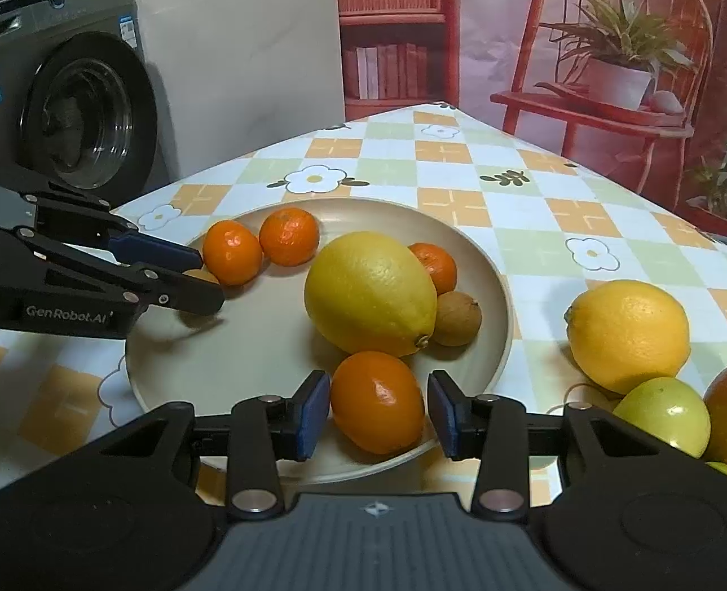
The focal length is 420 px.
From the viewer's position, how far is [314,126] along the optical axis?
1054 mm

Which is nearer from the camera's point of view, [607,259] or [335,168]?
[607,259]

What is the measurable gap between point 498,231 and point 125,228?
0.791ft

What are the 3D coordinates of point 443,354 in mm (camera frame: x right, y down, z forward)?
(38, 29, 200)

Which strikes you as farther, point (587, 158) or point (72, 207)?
point (587, 158)

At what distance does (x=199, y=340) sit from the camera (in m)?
0.212

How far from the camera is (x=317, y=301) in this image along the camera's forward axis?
17.9 cm

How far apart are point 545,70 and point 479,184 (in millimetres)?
474

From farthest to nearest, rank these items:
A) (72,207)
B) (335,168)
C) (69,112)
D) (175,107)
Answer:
(175,107), (69,112), (335,168), (72,207)

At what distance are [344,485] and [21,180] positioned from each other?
222 mm

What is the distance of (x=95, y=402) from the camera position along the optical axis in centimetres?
18.8

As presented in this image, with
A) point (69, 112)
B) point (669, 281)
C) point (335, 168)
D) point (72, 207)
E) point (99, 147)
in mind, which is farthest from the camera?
point (99, 147)

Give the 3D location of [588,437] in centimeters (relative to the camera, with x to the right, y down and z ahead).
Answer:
(4.4, 2.9, 7.1)

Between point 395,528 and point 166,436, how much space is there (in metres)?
0.049

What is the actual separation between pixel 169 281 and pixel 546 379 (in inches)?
7.31

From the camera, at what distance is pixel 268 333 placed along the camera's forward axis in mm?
218

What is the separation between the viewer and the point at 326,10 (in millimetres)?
840

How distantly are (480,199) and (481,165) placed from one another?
67 mm

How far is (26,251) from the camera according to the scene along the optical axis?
12.2 cm

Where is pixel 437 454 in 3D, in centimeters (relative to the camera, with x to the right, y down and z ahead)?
(3.0, 6.7, 16.6)

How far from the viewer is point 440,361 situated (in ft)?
0.646

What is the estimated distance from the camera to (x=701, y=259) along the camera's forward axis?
25.6cm

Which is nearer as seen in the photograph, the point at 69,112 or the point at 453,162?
the point at 453,162
